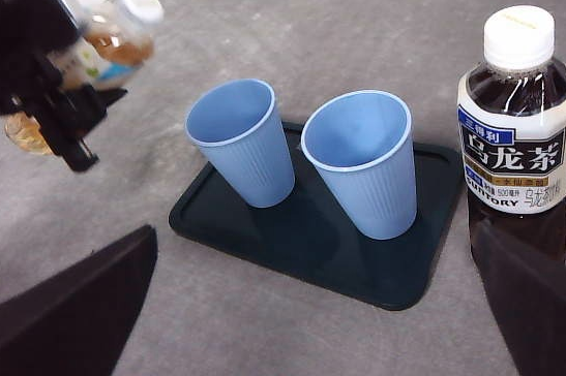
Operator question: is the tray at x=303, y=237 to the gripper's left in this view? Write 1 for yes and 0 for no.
1
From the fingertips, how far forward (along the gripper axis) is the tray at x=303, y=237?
Approximately 9.3 in
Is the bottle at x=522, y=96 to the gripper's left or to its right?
Right
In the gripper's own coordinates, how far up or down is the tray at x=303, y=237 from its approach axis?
Down: 6.4 in
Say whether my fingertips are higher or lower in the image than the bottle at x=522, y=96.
Lower
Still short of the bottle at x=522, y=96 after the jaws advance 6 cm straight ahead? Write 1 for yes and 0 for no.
1
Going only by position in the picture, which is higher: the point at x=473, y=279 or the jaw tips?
The jaw tips
